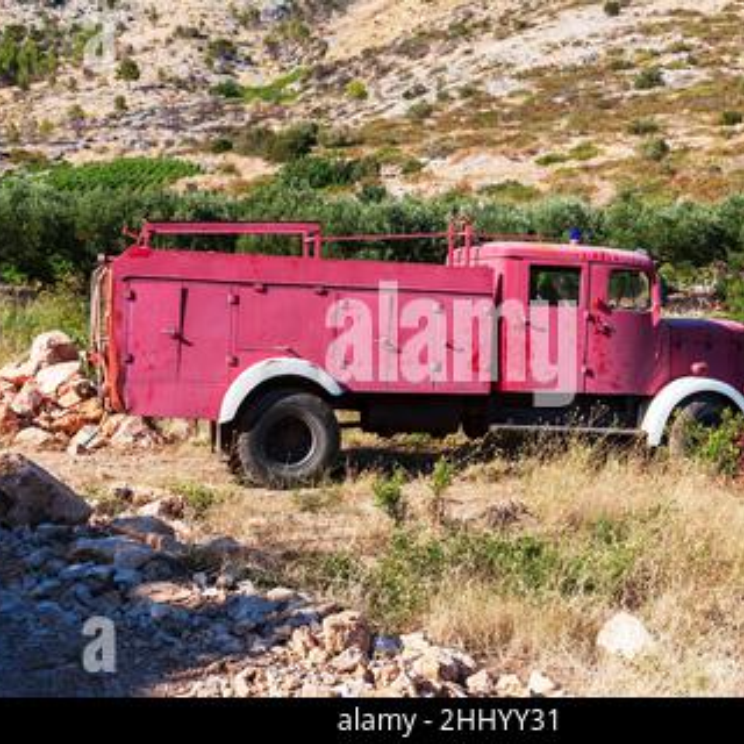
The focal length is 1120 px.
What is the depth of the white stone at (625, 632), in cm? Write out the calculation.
Endpoints: (595, 639), (654, 639)
Physical span ~ 28.2 cm
Span in pixels = 654 - 595 = 59 px
Distance from the camera = focal length * physical span / span in pixels = 1120 * 28.2 / 59 = 535.3 cm
